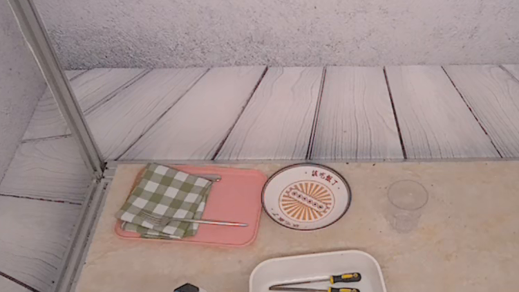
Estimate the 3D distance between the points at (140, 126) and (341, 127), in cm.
45.9
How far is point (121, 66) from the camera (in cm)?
107.7
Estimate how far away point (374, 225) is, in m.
1.125
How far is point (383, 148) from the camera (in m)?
1.245
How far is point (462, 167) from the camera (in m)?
1.236
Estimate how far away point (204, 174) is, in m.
1.202
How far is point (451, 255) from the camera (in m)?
1.075
